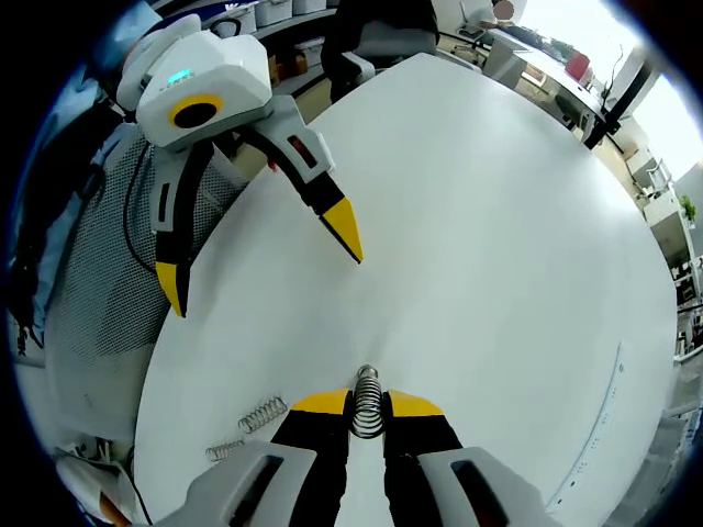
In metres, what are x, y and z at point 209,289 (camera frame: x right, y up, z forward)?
(-0.158, -0.010, 0.207)

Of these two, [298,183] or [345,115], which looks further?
[345,115]

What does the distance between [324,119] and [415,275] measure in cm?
24.7

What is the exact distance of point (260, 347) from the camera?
0.636 feet

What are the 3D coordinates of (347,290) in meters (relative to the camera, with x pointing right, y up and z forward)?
(-0.011, -0.010, 0.208)

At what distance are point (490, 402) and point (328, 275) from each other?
0.661 ft

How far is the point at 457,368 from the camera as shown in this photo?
190 millimetres

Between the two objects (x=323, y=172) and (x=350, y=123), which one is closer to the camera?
(x=323, y=172)

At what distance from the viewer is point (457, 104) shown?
0.939ft

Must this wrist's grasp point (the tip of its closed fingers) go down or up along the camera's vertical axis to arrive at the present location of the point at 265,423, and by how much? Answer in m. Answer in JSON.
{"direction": "down", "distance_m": 0.073}

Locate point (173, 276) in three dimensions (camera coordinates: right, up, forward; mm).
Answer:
(-135, 3, 128)

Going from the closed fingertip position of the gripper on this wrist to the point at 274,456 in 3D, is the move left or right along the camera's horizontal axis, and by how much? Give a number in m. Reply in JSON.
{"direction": "left", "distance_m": 0.028}

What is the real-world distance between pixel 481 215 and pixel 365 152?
0.154 m

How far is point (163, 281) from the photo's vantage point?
12.6cm

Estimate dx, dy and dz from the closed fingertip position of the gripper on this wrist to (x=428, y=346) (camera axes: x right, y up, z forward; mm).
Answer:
(57, 3, 70)

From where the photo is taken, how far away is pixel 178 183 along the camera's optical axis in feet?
0.341

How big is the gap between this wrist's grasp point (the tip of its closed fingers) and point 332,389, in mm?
75

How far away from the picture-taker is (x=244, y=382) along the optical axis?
185mm

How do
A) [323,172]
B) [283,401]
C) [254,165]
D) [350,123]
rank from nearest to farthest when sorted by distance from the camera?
[323,172], [283,401], [350,123], [254,165]

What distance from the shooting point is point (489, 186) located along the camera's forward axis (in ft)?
0.789

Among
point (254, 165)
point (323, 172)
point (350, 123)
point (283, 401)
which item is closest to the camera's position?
point (323, 172)

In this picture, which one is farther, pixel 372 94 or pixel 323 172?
pixel 372 94

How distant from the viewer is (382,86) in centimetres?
29.4

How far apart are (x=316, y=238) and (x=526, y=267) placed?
230 millimetres

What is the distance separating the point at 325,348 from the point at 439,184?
0.210 metres

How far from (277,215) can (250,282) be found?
7.5 centimetres

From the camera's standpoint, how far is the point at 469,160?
251 millimetres
